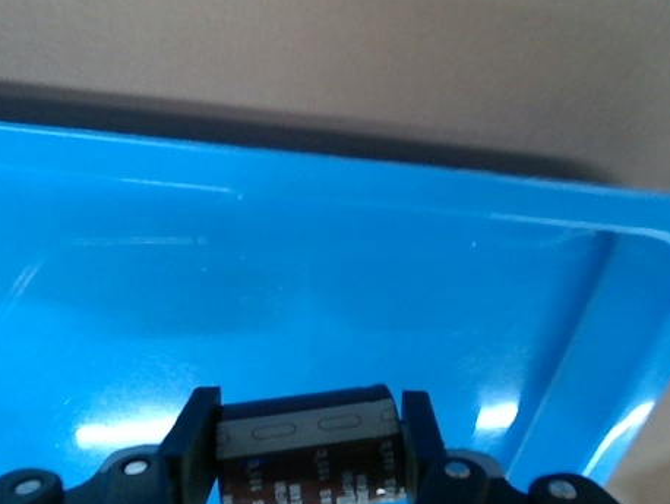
Operator: From the camera's point of view, is pixel (632, 362) or the capacitor at (310, 457) farther away? Answer in a sentence.
Robot: Pixel (632, 362) is deeper.
Operator: Depth-wise, pixel (236, 456) or pixel (69, 463): which comes first? Tell me briefly.
Robot: Pixel (236, 456), by the look of it.
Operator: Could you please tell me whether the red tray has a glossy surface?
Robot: The tray is blue, not red.
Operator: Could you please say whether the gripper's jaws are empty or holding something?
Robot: The jaws are holding a cylindrical object with printed markings.
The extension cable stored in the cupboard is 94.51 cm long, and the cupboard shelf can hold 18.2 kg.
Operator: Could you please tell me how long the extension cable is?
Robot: The extension cable is 94.51 cm long.
Operator: How far does the camera sit from pixel (190, 132)? Answer in a sentence.
Robot: Its depth is about 179 mm.
Operator: depth from camera for pixel (240, 320)
Tell me briefly.
Robot: Depth: 222 mm.
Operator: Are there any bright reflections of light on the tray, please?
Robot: Yes, there are bright reflections of light on the tray.
